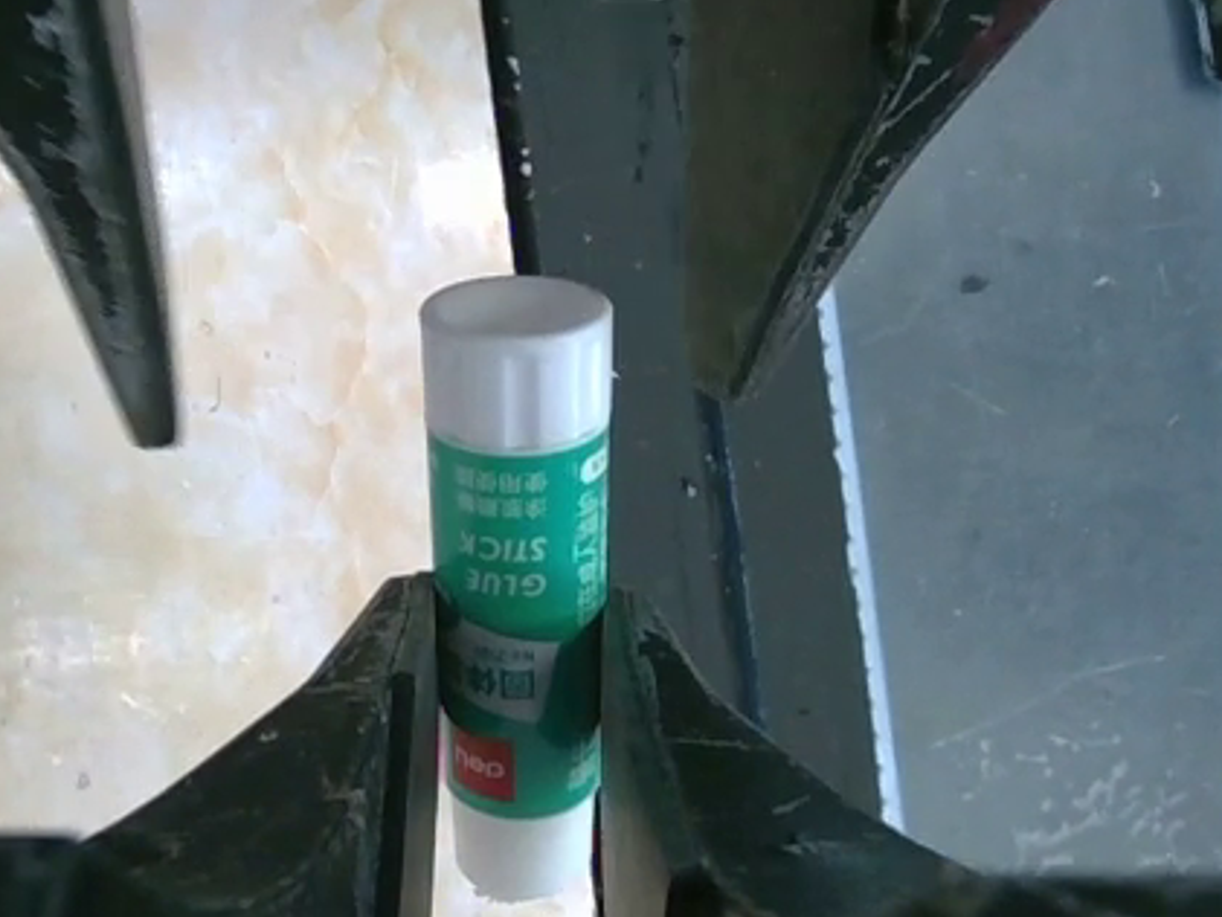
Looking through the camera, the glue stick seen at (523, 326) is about 0.124 m away.
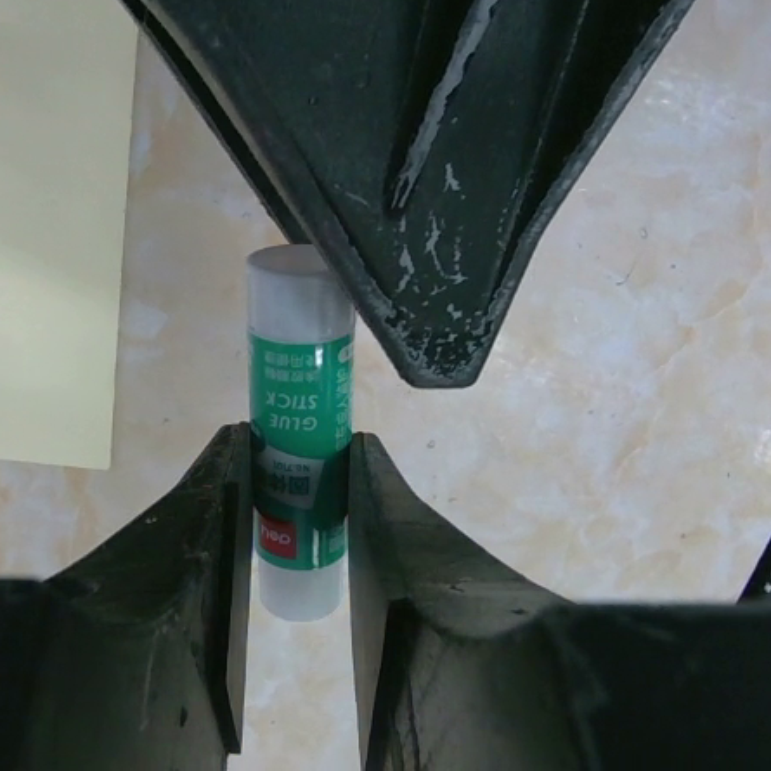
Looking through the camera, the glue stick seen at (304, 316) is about 0.123 m away.
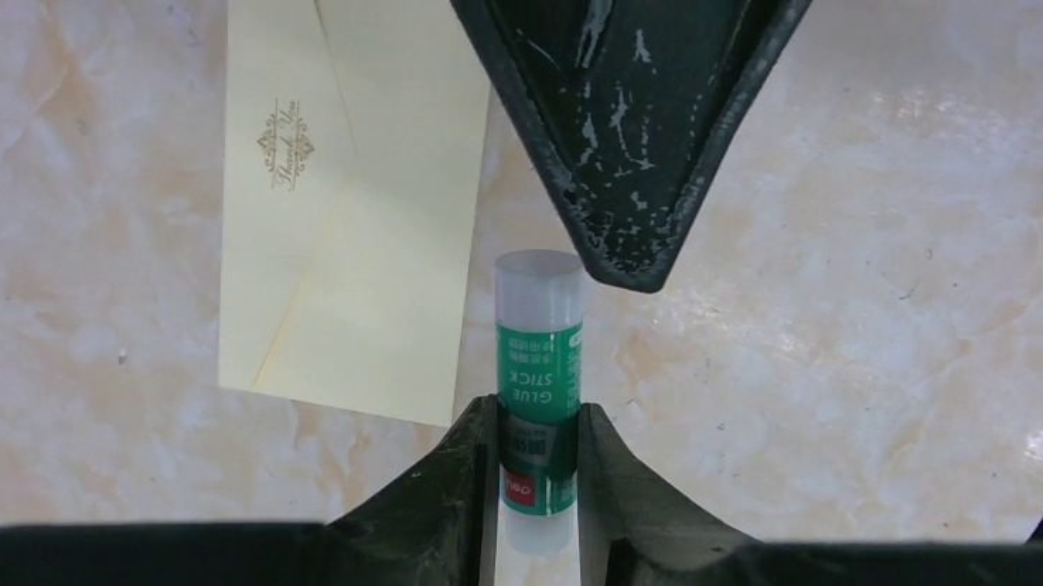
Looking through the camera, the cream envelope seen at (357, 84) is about 0.243 m away.
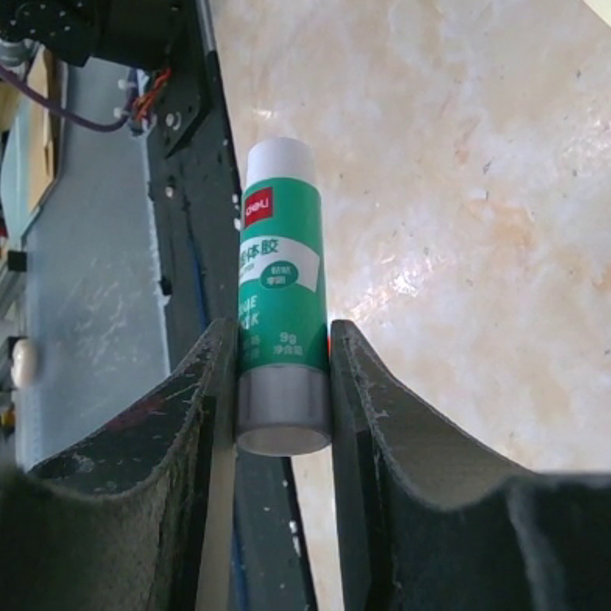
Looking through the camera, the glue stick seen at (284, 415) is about 0.125 m away.
